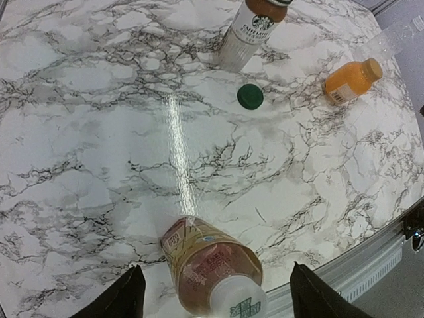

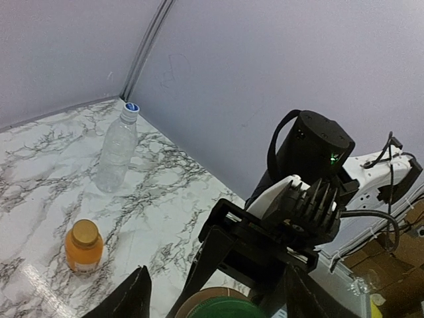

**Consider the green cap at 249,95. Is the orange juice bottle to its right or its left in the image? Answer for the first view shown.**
right

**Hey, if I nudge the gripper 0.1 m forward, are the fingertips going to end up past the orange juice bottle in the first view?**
no

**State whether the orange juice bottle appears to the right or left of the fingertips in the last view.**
left

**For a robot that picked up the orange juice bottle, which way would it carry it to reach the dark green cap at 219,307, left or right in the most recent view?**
right

